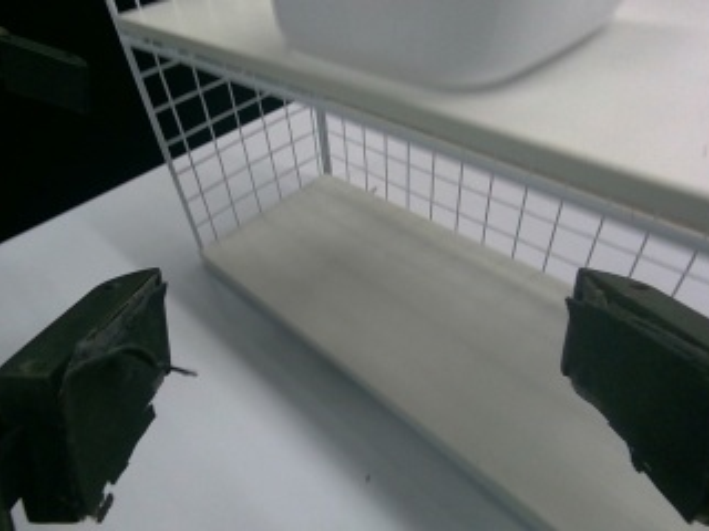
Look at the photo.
Depth reading at the point at (x=355, y=191)? A rough figure will do. Reply in plain English.
Estimated at 45 cm.
Give me the depth of the point at (x=114, y=410). A rough figure will do. Reply in plain English.
Estimated at 7 cm.
The point at (x=262, y=211) — depth? A rough figure will do. Reply in plain English.
It's 44 cm away.
I'm trying to figure out if the point at (x=176, y=240) or the point at (x=293, y=476) is closer to the camera. Which? Reply in plain English.
It's the point at (x=293, y=476).
From the camera, how far is the point at (x=612, y=456)? A rough figure will do. Reply in plain English.
The point at (x=612, y=456) sits about 26 cm away.
i need the depth for the point at (x=326, y=202)
A rough figure will do. Reply in plain English.
It's 44 cm away.
Distance between the point at (x=114, y=410) and the point at (x=355, y=191) please
A rough figure will do. Reply in plain English.
Straight line: 40 cm.
